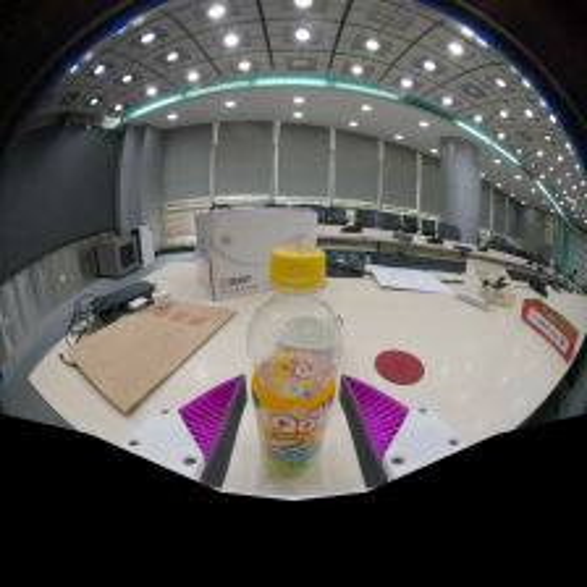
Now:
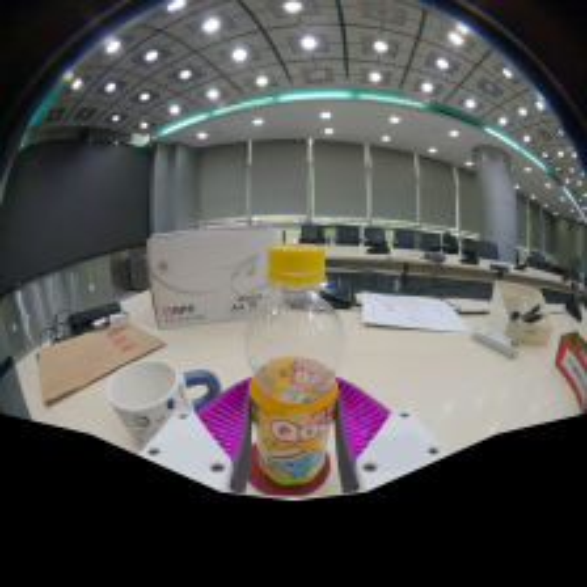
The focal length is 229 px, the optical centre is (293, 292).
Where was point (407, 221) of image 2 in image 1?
[368, 202]
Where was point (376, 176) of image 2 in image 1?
[339, 159]
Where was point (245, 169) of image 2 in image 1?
[209, 149]
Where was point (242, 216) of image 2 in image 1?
[205, 196]
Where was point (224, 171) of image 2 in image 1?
[189, 152]
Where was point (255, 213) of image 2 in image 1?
[219, 193]
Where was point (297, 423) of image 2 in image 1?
moved
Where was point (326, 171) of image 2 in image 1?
[291, 153]
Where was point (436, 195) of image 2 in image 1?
[398, 178]
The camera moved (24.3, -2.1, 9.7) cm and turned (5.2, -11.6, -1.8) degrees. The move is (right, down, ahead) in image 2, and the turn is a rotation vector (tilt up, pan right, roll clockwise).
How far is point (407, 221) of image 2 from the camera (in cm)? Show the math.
In image 1: (368, 202)
Lens distortion: too large to triangulate
Depth ~ 485.6 cm
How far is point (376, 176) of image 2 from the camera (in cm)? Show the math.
In image 1: (339, 159)
Lens distortion: too large to triangulate
Depth ~ 460.2 cm
